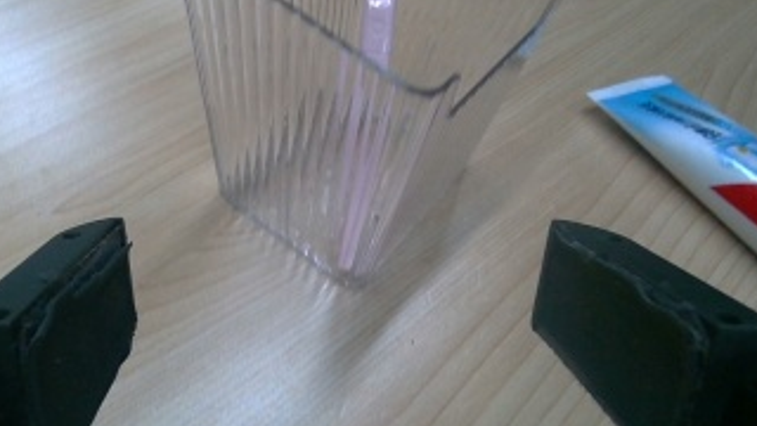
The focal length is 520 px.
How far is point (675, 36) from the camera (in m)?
0.33
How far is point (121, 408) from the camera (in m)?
0.18
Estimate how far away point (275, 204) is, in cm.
20.2
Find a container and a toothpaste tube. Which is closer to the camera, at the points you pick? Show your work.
Container: pixel (360, 62), depth ≈ 12.4 cm
Toothpaste tube: pixel (732, 169), depth ≈ 23.3 cm
Depths: 12.4 < 23.3
Answer: container
